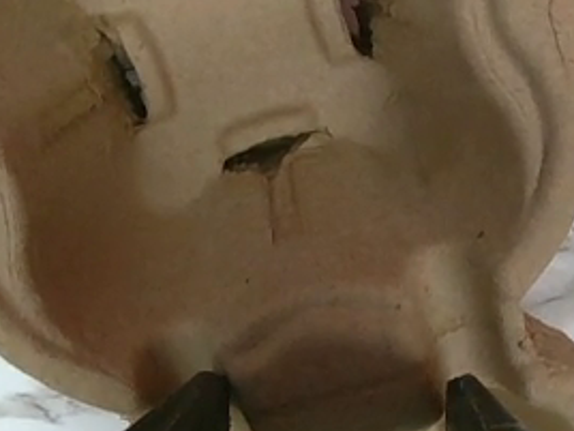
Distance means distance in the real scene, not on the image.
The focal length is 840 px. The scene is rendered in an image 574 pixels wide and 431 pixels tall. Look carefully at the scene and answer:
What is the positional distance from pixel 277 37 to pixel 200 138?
0.024 meters

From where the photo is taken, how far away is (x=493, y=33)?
121mm

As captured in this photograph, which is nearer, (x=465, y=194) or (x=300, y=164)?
(x=465, y=194)

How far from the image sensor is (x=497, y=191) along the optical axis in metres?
0.134

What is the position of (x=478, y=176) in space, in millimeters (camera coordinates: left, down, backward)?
(-32, -6, -137)

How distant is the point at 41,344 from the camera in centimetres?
13.9

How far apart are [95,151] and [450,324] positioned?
2.76 inches

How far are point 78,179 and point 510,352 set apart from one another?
80 millimetres

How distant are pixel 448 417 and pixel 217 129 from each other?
7.5 centimetres

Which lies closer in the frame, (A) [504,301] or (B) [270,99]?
(A) [504,301]

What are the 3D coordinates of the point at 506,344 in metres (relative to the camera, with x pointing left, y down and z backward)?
(-0.037, 0.022, -0.139)

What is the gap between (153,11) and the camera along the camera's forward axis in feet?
0.519

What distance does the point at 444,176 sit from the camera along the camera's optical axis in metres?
0.145

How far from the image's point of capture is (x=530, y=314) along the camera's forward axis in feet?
0.694

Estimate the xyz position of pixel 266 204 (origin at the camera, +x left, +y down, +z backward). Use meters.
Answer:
(0.003, -0.002, -0.158)

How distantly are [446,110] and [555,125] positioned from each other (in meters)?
0.023

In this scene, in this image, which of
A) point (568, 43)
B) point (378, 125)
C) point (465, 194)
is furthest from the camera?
point (378, 125)

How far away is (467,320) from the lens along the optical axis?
0.140 meters

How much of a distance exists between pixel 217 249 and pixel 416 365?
42 millimetres

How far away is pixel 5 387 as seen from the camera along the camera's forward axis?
0.712 feet

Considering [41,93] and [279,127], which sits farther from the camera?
[279,127]

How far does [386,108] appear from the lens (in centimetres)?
16.0

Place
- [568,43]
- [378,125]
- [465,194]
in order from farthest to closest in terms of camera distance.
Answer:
[378,125], [465,194], [568,43]
